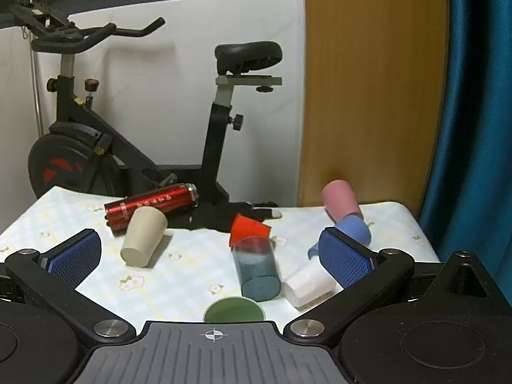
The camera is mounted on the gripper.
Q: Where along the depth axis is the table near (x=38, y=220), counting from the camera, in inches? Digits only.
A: 27
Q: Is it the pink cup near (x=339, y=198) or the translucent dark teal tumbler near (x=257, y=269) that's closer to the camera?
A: translucent dark teal tumbler
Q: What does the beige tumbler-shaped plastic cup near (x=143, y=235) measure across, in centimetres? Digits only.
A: 6
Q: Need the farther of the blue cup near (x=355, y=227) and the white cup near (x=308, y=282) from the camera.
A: blue cup
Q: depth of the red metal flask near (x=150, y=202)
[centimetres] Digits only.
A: 65
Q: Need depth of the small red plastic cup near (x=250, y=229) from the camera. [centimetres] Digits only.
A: 56
